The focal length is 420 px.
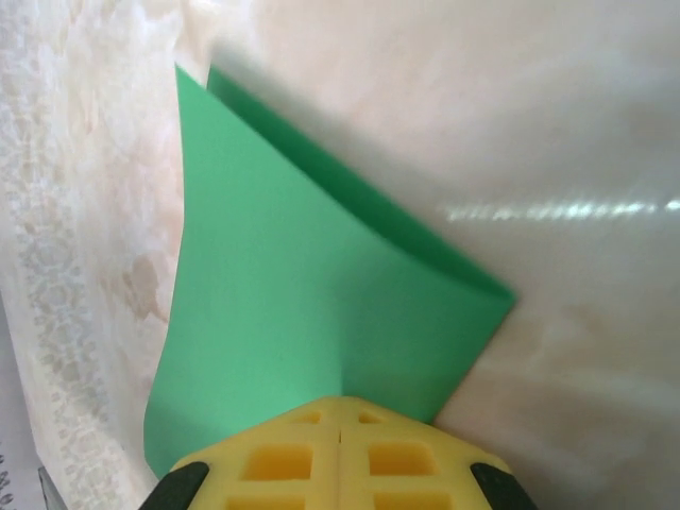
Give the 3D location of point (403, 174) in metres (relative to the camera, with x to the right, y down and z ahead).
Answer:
(0.011, -0.015, 0.073)

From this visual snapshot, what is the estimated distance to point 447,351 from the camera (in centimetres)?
7.1

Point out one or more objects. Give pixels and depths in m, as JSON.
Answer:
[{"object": "paper", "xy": [288, 288], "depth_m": 0.098}]

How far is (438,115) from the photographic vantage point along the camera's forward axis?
6.6 cm

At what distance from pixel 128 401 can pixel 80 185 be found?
4.40 inches

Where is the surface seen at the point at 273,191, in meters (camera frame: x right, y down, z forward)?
(-0.015, -0.015, 0.095)

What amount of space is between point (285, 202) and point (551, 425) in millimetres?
66

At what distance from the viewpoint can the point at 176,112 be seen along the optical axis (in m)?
0.12

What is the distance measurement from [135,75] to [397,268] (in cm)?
12.1

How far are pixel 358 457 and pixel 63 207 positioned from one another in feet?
0.80

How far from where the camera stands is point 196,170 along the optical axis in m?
0.12

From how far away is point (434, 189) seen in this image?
6.9 cm

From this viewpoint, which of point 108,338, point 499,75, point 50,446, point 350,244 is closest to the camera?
point 499,75

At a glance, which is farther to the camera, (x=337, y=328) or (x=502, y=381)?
(x=337, y=328)

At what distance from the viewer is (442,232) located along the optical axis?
70 mm

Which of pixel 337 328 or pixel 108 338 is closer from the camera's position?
pixel 337 328

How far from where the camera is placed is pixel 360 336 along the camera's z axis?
0.278 feet

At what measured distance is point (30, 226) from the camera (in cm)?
31.2
